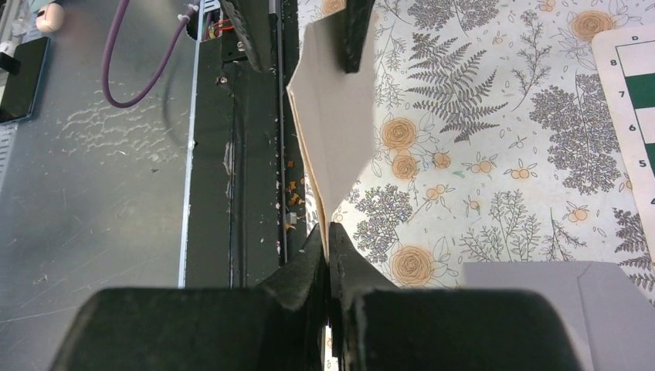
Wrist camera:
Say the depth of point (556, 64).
~0.357 m

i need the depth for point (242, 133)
~0.431 m

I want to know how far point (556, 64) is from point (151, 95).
~0.529 m

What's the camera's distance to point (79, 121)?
~0.516 m

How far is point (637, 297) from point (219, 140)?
~0.460 m

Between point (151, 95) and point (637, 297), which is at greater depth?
point (151, 95)

